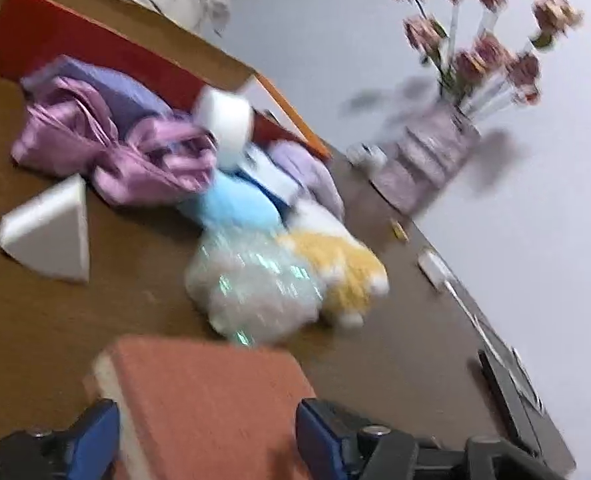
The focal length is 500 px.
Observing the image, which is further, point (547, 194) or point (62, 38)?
point (547, 194)

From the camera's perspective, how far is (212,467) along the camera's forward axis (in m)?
0.146

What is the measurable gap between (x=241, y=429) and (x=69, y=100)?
0.686 ft

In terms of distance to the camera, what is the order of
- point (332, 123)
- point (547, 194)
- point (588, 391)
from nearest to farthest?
1. point (588, 391)
2. point (547, 194)
3. point (332, 123)

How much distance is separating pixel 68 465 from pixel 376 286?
0.929 feet

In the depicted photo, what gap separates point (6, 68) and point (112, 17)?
0.242 m

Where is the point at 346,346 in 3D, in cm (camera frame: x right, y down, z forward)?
(4.0, 8.0, 37.2)

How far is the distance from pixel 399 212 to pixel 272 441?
0.891 meters

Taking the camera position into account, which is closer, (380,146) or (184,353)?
(184,353)

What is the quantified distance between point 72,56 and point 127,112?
78 millimetres

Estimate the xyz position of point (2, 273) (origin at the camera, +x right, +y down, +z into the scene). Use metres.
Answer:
(-0.124, 0.012, 0.187)

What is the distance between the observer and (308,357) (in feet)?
1.043

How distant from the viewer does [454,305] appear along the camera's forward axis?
0.754m

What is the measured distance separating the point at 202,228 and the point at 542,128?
0.833m

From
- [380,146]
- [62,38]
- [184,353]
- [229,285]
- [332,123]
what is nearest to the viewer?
[184,353]

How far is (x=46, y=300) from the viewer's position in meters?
0.196

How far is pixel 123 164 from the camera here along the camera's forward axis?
27.2 centimetres

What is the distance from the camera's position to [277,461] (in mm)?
167

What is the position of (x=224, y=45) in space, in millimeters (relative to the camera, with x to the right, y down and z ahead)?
(-270, -812, 1950)

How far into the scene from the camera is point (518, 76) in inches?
32.34

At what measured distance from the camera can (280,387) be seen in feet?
0.662

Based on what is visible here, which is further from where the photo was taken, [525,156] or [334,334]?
[525,156]

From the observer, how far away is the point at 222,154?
350 mm
